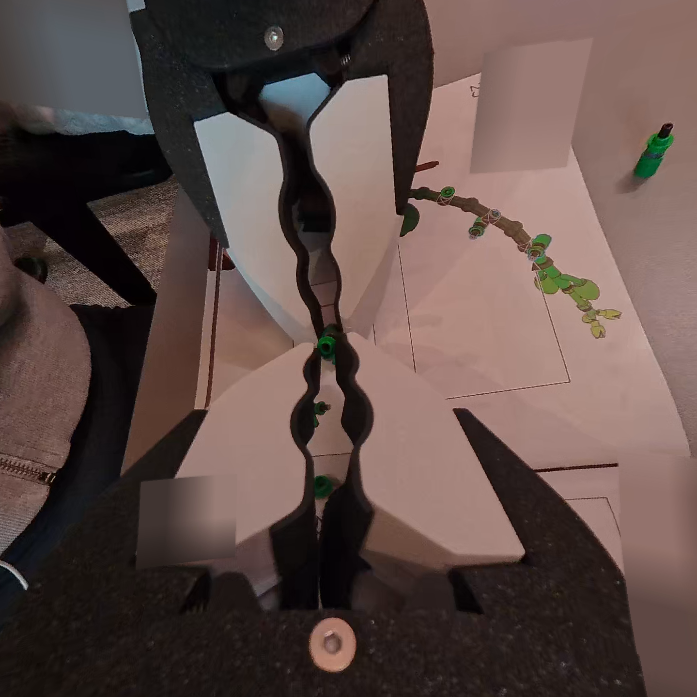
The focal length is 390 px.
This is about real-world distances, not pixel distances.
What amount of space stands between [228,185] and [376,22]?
0.213 ft

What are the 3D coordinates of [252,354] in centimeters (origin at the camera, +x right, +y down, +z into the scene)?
(-4.5, 0.4, 17.7)

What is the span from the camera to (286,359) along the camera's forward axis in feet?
0.368

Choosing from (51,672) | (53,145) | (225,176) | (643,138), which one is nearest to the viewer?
(51,672)

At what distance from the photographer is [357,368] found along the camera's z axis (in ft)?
0.359

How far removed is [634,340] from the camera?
0.451 feet

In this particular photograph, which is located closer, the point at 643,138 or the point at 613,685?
the point at 613,685

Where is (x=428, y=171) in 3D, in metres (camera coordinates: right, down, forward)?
(0.037, -0.083, 0.194)

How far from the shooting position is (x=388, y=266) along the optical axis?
0.468ft

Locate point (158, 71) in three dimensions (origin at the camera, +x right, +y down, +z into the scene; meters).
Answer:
(-0.061, -0.087, 0.128)

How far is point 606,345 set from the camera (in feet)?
0.456

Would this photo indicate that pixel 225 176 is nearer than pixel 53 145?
Yes

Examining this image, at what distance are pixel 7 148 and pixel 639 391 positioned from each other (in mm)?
421

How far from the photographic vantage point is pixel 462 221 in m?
0.177

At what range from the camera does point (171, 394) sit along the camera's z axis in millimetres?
181

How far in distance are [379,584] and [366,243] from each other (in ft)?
0.375

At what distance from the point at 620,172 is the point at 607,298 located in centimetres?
5.9

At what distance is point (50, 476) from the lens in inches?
9.40

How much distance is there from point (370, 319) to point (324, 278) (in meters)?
0.042

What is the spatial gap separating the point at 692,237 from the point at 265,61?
157 millimetres

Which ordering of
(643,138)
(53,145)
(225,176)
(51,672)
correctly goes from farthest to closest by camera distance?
(53,145)
(643,138)
(225,176)
(51,672)

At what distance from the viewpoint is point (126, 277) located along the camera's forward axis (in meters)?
0.475
